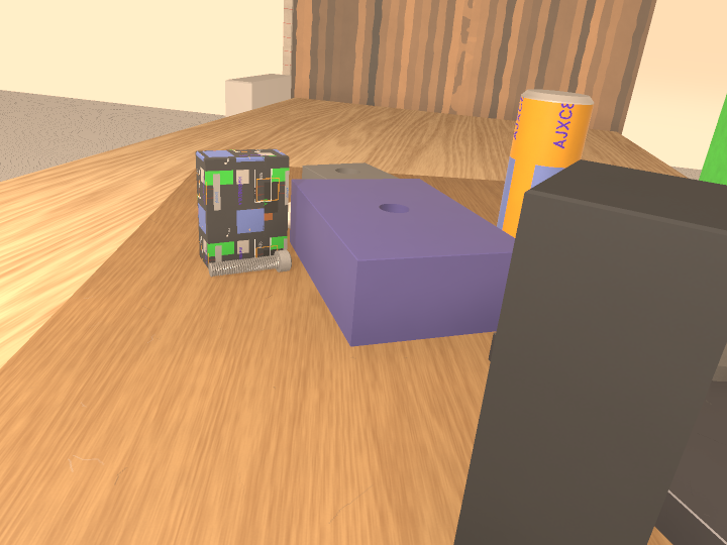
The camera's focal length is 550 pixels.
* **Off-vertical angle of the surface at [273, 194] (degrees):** 0
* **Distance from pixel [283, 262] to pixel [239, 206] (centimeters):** 5
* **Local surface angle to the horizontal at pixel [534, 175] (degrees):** 90
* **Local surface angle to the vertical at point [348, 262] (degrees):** 0
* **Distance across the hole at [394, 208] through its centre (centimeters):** 2
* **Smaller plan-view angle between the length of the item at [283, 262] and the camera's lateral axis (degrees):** 29
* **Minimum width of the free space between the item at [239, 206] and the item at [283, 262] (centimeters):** 1
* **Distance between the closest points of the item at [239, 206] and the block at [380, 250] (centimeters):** 1
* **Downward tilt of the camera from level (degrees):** 23
